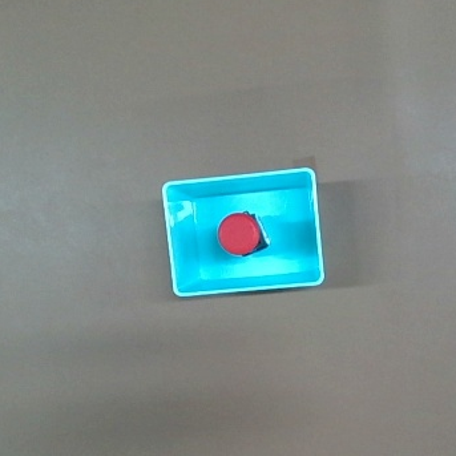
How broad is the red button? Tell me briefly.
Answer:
Just about 0.041m.
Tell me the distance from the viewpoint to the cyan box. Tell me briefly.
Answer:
0.513m from the camera.
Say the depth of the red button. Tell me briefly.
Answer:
That's 0.476m.
